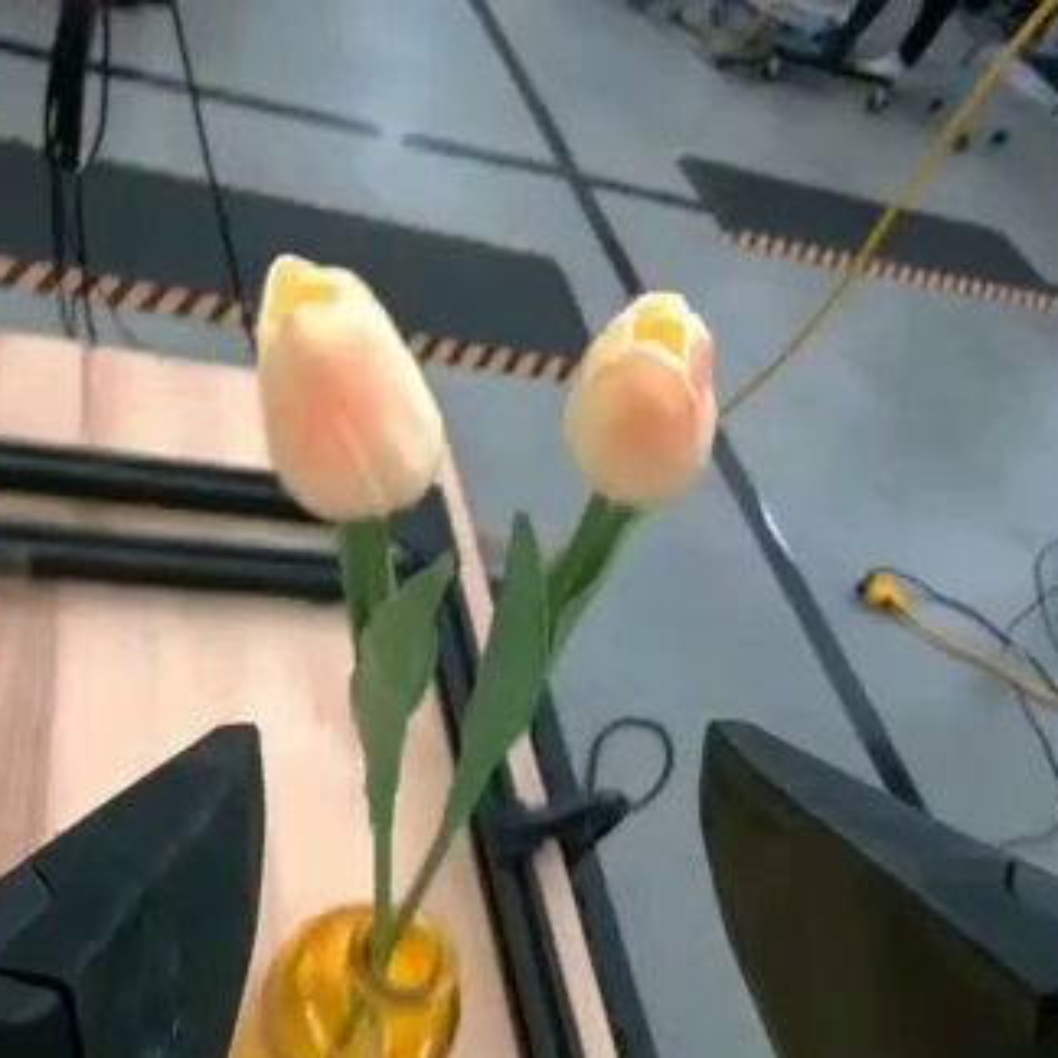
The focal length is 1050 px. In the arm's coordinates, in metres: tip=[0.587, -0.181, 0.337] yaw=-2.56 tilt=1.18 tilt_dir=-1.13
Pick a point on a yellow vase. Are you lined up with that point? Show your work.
Yellow vase: at (347, 1030)
Spot straight below the gripper: below the picture
Error right in the picture ~ 0.058 m
Error up in the picture ~ 0.073 m
Picture right, in the arm's axes = (cos(yaw), sin(yaw)) = (cos(-2.56), sin(-2.56)) = (-0.836, -0.549)
Picture up, in the arm's axes = (-sin(yaw), cos(yaw)) = (0.549, -0.836)
Move = error right * picture right + error up * picture up = 0.058 * (-0.836, -0.549) + 0.073 * (0.549, -0.836) = (-0.008, -0.093) m
Goal = tip + move = (0.587, -0.181) + (-0.008, -0.093) = (0.579, -0.274) m
Distance to move = sqrt((-0.008)**2 + (-0.093)**2) = 0.093 m
Lined up (within 0.02 m)? 0.093 >= 0.02, so no
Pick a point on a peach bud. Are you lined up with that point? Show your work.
Peach bud: at (354, 426)
Spot straight below the gripper: below the picture
Error right in the picture ~ -0.010 m
Error up in the picture ~ 0.083 m
Picture right, in the arm's axes = (cos(yaw), sin(yaw)) = (cos(-2.56), sin(-2.56)) = (-0.836, -0.549)
Picture up, in the arm's axes = (-sin(yaw), cos(yaw)) = (0.549, -0.836)
Move = error right * picture right + error up * picture up = -0.010 * (-0.836, -0.549) + 0.083 * (0.549, -0.836) = (0.054, -0.064) m
Goal = tip + move = (0.587, -0.181) + (0.054, -0.064) = (0.641, -0.245) m
Distance to move = sqrt(0.054**2 + (-0.064)**2) = 0.084 m
Lined up (within 0.02 m)? 0.084 >= 0.02, so no
